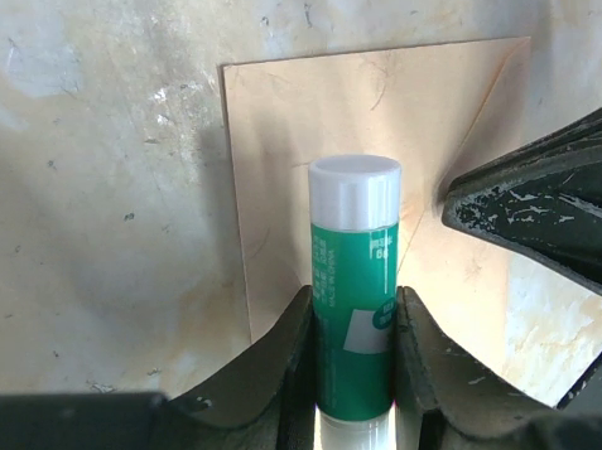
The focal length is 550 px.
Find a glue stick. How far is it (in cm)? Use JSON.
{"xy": [354, 180], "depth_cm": 10.8}
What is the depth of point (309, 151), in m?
0.139
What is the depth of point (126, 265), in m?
0.118
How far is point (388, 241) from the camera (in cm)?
11.5
